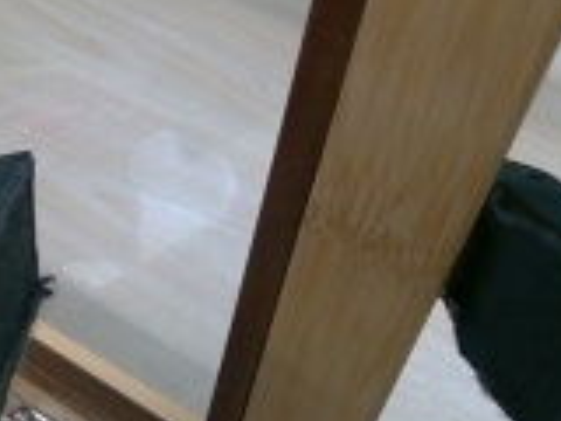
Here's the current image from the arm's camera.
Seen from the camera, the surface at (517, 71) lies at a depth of 63 millimeters.
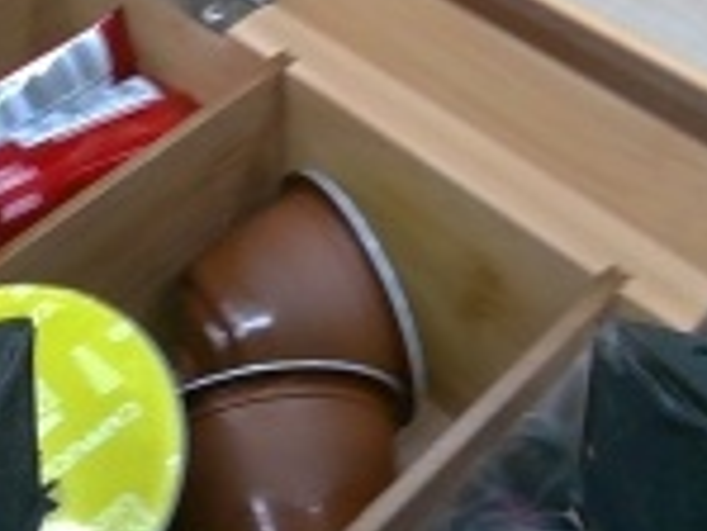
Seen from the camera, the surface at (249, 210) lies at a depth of 201 millimeters.
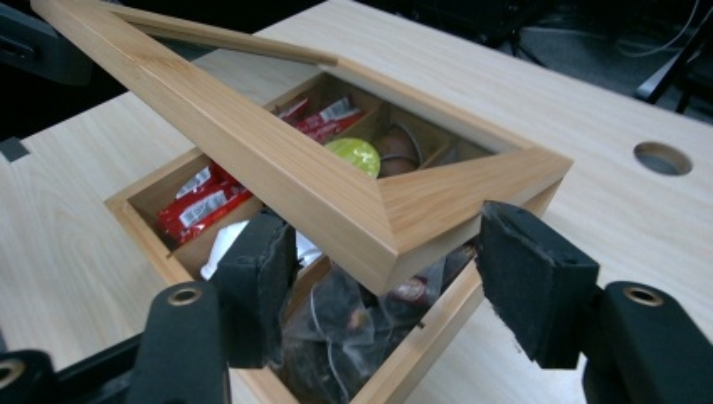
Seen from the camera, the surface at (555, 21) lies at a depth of 1842 millimeters.
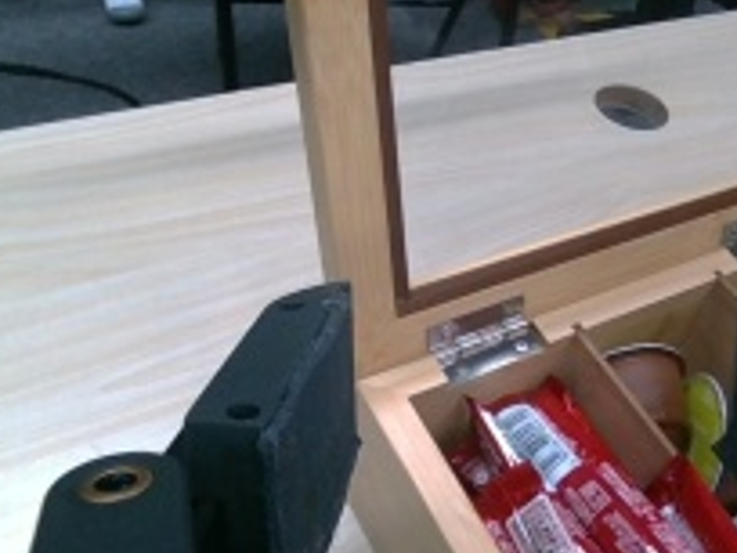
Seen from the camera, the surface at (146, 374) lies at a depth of 332 millimeters.
